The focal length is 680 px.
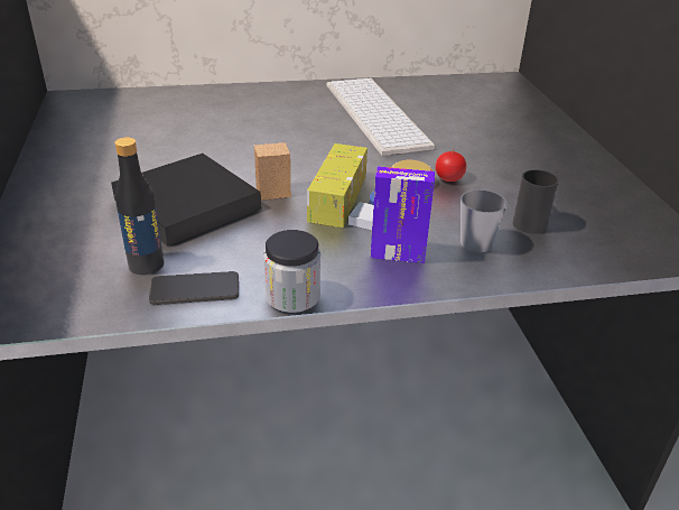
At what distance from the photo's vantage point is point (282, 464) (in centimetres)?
169.1

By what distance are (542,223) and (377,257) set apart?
32.9 cm

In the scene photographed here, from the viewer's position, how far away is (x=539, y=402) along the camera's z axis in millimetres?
1882

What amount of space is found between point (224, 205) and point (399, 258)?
339 millimetres

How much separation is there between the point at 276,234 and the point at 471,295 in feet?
1.107

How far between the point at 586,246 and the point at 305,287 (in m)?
0.554

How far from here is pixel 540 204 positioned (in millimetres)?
1238

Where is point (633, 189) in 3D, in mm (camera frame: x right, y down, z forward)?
(622, -138, 1426)

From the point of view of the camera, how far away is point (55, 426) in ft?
5.179

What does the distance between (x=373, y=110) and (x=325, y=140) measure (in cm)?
18.7

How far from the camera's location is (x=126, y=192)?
41.52 inches

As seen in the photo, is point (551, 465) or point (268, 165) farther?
point (551, 465)

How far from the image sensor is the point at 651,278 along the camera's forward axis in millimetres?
1168

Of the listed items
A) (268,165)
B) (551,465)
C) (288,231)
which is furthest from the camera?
(551,465)

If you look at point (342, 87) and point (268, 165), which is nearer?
point (268, 165)

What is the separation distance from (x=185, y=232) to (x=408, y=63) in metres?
0.985

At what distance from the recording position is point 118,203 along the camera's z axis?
1.068 m

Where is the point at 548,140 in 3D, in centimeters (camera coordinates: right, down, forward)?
(50.0, -27.4, 161.3)

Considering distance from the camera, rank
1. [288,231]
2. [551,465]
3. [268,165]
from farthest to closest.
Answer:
[551,465] > [268,165] > [288,231]

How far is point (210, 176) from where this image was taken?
134.0 cm

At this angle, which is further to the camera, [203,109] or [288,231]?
[203,109]

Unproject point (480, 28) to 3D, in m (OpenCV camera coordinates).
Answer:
(0.396, -0.638, 1.901)

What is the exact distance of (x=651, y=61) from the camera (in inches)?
54.82
